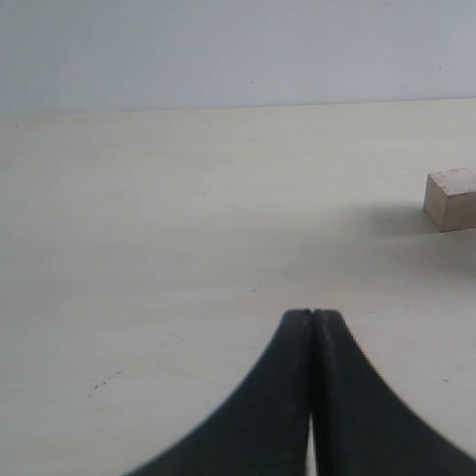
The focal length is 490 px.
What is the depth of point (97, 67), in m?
0.619
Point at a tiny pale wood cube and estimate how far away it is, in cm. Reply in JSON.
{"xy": [455, 200], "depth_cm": 41.9}
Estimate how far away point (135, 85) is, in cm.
63.7
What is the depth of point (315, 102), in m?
0.671
